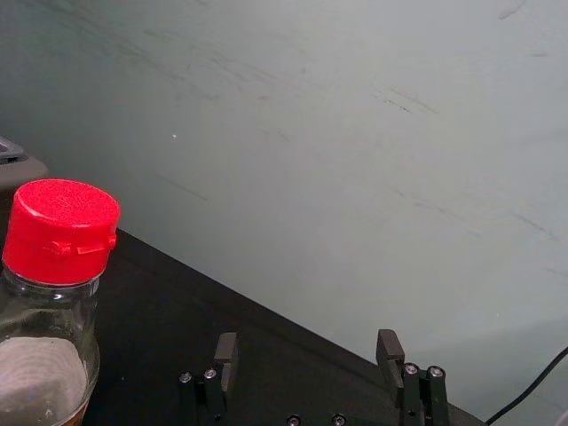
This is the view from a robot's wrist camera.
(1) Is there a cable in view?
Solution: Yes, a thin dark cable is visible at the lower right.
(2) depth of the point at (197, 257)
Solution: 73.1 centimeters
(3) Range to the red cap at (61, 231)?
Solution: 10.7 centimeters
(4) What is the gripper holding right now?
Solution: The gripper isn't holding anything.
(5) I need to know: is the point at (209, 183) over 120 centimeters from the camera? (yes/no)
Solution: no
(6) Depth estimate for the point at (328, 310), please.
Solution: 70.6 centimeters
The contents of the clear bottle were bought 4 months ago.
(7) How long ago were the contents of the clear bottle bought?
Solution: 4 months ago.
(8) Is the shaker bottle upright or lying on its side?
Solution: Upright.
